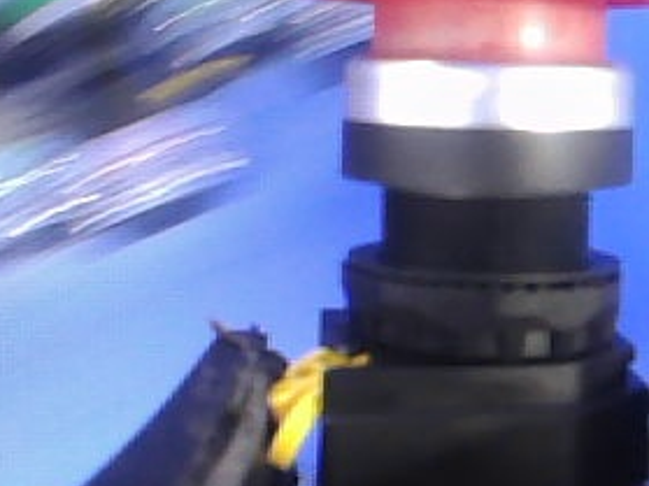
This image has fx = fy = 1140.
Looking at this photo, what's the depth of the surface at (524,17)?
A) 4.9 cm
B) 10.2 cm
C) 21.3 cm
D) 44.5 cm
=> B
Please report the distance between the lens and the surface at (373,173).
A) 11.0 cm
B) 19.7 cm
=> A
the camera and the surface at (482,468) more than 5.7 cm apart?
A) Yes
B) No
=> A
